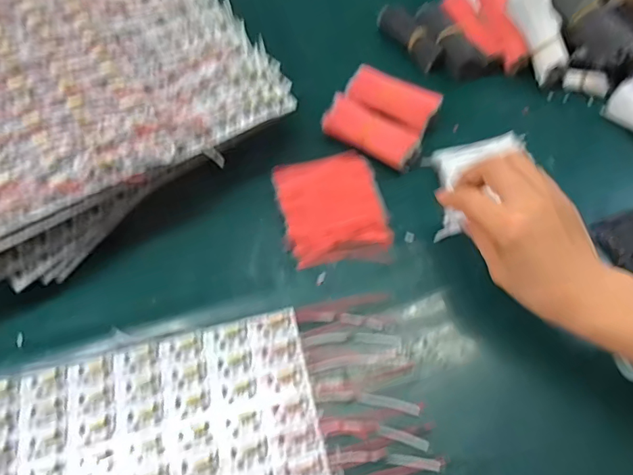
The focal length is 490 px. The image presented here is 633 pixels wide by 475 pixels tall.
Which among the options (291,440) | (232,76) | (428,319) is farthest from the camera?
(232,76)

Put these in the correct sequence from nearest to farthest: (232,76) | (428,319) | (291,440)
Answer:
(291,440) < (428,319) < (232,76)

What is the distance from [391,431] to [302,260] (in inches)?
6.13

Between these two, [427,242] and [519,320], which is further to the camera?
[427,242]

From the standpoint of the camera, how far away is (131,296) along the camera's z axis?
41.7 centimetres

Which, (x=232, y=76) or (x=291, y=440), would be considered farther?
(x=232, y=76)

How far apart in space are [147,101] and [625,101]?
1.417 ft

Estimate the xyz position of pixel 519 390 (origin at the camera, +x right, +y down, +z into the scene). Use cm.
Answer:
(15.5, 11.6, 35.8)

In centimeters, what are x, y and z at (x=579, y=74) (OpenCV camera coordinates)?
(26.9, -16.5, 49.0)

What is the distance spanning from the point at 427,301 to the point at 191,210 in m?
0.23

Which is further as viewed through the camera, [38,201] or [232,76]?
[232,76]

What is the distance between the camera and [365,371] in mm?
377

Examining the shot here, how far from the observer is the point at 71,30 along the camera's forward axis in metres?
0.46

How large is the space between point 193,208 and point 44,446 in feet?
0.73

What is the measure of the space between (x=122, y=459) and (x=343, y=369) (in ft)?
0.56

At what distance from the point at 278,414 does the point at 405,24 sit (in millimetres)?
423

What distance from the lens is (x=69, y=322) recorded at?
0.41 meters

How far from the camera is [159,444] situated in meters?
0.36

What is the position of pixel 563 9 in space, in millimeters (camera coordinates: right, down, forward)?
(248, -227, 486)

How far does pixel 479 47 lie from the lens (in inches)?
19.97

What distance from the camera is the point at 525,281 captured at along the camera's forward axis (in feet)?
1.07

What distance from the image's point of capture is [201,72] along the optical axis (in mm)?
441

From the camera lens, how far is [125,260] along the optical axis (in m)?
0.44
